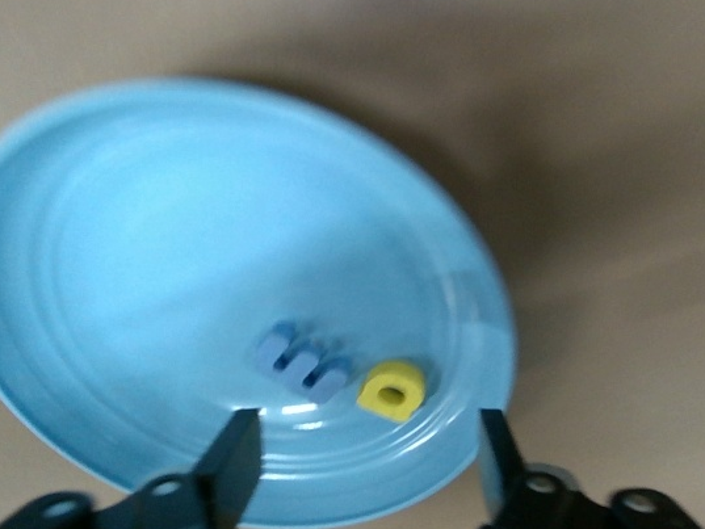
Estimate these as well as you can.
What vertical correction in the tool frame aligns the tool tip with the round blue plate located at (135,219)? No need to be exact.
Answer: 7 centimeters up
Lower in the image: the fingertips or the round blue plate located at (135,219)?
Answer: the fingertips
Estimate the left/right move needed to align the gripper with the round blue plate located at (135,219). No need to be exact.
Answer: 8 centimeters left
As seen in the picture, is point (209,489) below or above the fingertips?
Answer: below
